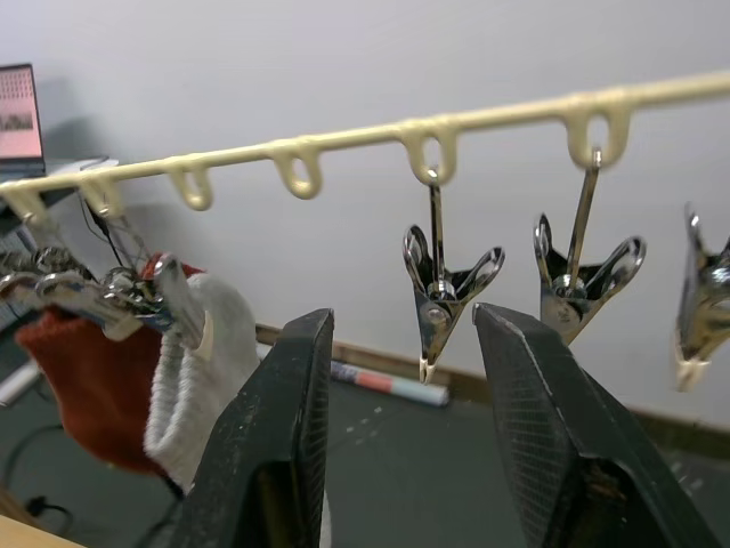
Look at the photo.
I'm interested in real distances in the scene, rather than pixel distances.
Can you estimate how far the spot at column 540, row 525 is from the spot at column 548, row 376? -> A straight line from the spot at column 548, row 376 to the spot at column 540, row 525 would be 2.3cm long.
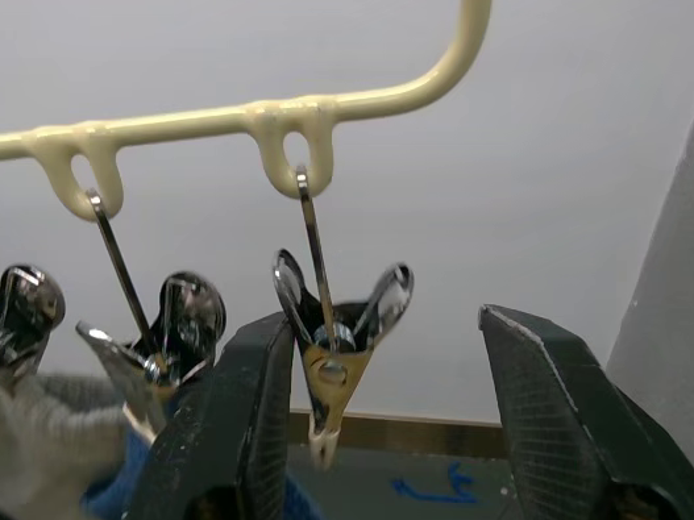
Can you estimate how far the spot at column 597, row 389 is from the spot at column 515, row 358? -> A straight line from the spot at column 515, row 358 to the spot at column 597, row 389 would be 1.8cm long.
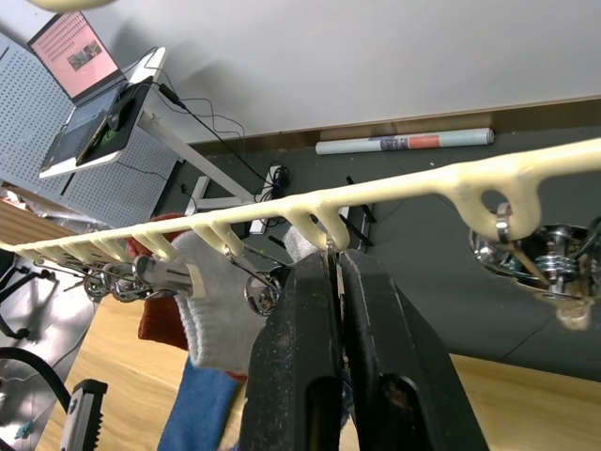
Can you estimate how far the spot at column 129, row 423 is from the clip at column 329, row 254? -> A straight line from the clip at column 329, row 254 to the spot at column 129, row 423 would be 50.7cm long.
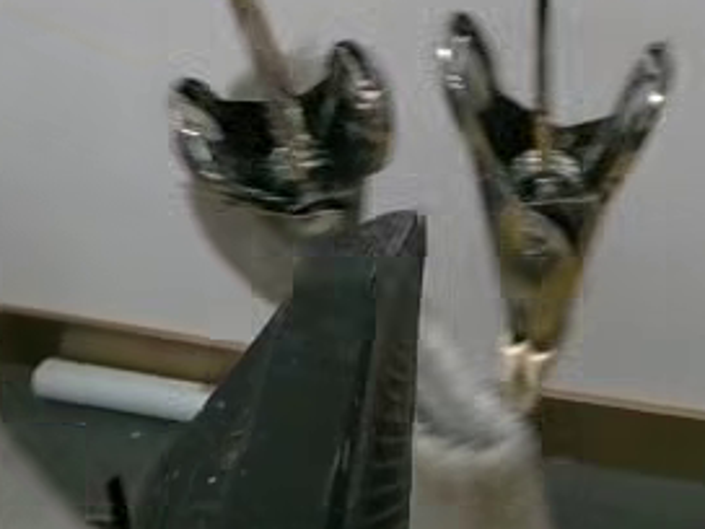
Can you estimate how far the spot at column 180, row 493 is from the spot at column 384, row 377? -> A straight line from the spot at column 384, row 377 to the spot at column 180, row 493 would be 1.7cm long.
